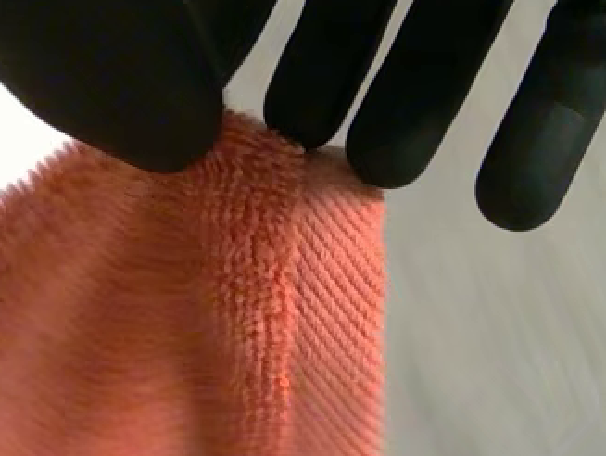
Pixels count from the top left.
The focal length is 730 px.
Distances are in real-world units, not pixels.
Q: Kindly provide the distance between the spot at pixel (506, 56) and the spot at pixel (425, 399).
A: Somewhere around 27.5 centimeters.
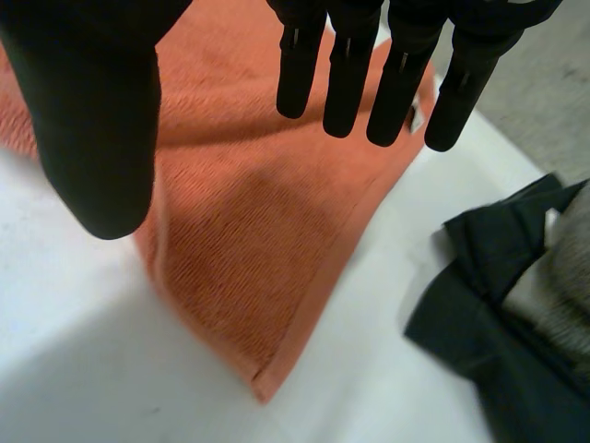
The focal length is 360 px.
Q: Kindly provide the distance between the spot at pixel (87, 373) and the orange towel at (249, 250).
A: Somewhere around 8.9 centimeters.
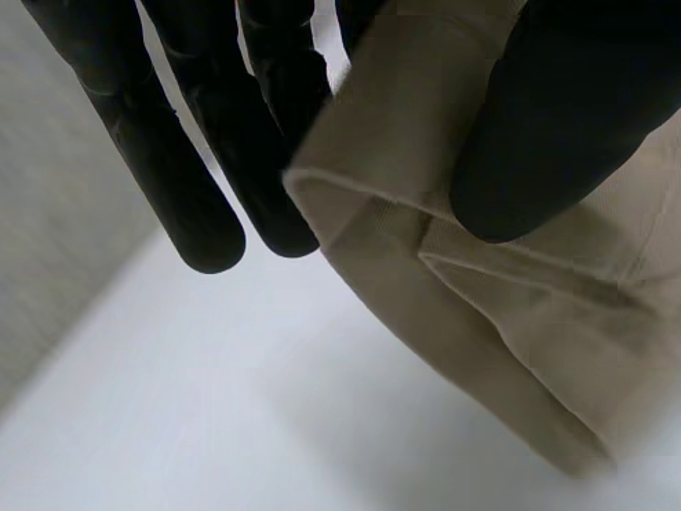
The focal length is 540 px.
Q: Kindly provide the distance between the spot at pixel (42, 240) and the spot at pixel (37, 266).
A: Somewhere around 3.1 centimeters.
